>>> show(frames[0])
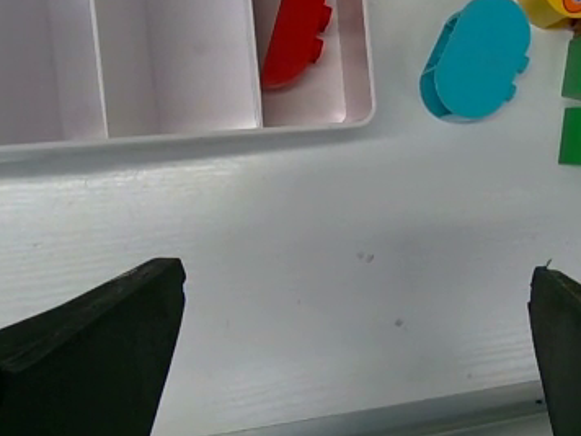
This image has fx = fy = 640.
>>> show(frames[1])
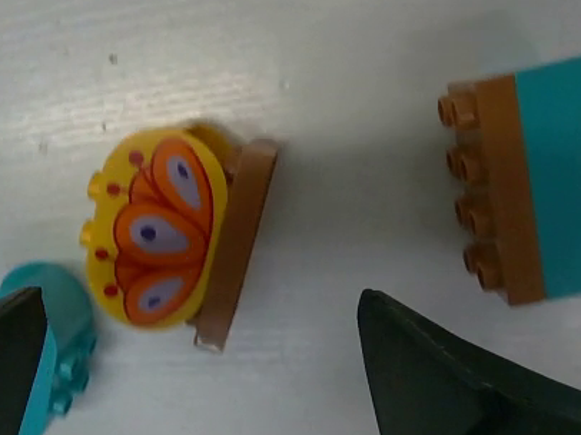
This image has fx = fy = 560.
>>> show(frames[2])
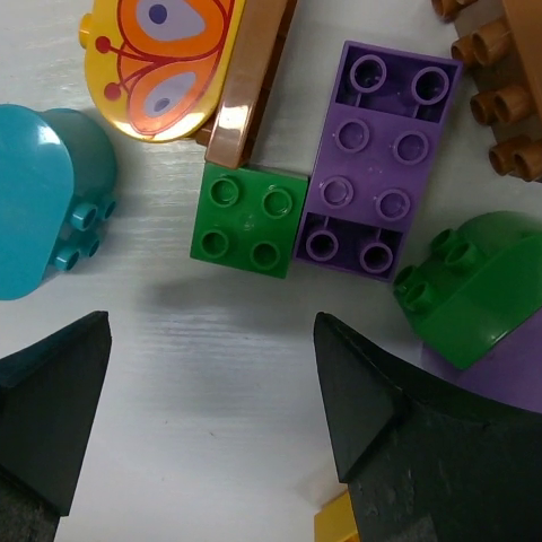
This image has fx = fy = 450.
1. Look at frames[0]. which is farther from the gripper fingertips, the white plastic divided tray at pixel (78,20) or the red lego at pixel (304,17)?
the white plastic divided tray
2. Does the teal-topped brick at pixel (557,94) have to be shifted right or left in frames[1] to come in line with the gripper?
left
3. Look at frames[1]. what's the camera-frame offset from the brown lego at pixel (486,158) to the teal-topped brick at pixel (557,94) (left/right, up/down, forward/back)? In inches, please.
0.6 inches right, 0.6 inches up and 0.3 inches back
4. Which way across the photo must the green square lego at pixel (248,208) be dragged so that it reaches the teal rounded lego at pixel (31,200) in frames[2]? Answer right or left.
left
